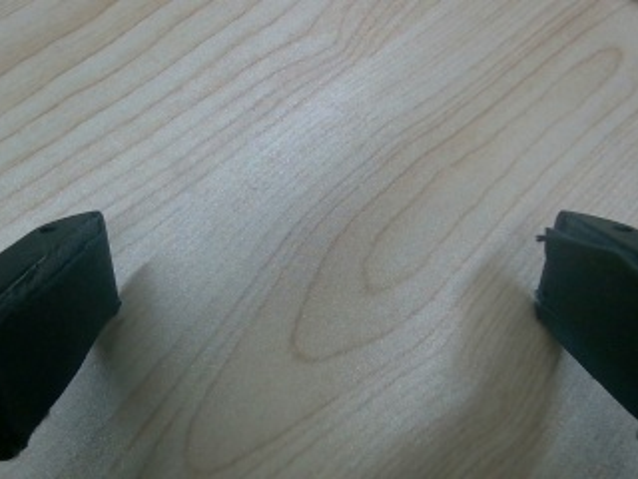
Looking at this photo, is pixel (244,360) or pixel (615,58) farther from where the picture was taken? pixel (615,58)
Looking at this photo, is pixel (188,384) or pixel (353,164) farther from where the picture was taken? pixel (353,164)
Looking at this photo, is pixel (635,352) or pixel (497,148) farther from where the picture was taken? pixel (497,148)
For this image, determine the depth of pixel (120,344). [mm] 90mm
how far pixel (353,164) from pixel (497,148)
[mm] 38mm
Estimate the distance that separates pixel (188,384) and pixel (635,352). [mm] 79mm
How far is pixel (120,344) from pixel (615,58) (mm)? 152mm
